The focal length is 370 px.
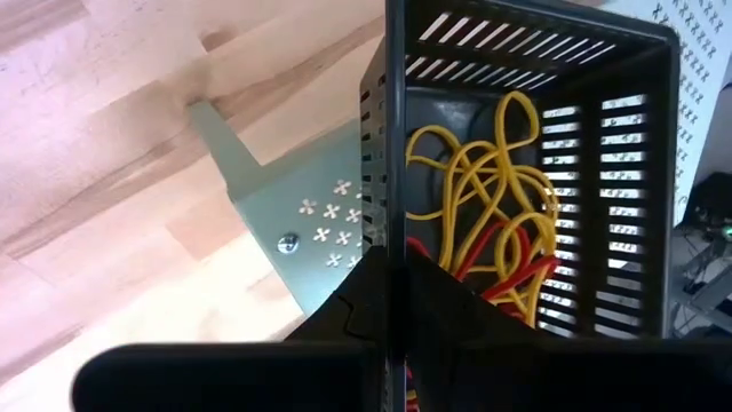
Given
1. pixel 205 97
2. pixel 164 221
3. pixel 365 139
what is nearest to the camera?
pixel 365 139

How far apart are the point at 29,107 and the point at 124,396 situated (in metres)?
0.262

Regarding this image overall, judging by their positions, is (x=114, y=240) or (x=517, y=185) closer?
(x=517, y=185)

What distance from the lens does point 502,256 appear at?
0.488ft

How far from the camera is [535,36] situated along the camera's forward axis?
116mm

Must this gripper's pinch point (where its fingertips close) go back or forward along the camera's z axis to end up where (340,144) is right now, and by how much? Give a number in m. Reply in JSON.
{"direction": "forward", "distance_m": 0.035}

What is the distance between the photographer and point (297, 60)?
27.3cm

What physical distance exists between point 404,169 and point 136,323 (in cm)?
31.2

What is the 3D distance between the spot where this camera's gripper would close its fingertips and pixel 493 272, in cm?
6.3

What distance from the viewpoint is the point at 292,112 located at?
0.289m

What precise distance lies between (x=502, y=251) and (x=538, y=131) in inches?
2.19

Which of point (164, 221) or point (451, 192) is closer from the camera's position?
point (451, 192)

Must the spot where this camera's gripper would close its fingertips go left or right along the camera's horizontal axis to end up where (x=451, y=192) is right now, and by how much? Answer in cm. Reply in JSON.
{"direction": "right", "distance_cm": 2.4}

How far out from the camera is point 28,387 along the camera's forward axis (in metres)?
0.288

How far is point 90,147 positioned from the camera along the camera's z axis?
9.37 inches

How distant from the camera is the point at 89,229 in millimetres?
259

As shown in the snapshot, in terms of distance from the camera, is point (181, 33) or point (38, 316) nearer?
point (181, 33)

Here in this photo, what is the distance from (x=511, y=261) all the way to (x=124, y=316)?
0.982 ft

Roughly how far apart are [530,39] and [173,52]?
216 millimetres

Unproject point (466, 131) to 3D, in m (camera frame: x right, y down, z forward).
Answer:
(0.042, -0.030, 0.154)

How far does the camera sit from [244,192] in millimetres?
134

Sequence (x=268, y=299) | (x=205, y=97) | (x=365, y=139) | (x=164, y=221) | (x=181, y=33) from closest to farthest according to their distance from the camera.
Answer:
1. (x=365, y=139)
2. (x=181, y=33)
3. (x=205, y=97)
4. (x=164, y=221)
5. (x=268, y=299)

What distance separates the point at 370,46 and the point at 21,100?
0.747 ft

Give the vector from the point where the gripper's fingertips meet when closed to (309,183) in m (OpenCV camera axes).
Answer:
(-0.032, -0.026, 0.033)

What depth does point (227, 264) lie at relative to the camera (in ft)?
1.047

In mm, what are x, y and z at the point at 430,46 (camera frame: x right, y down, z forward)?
(21, -50, 120)

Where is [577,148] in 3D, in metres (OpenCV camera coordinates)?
(0.087, -0.022, 0.151)
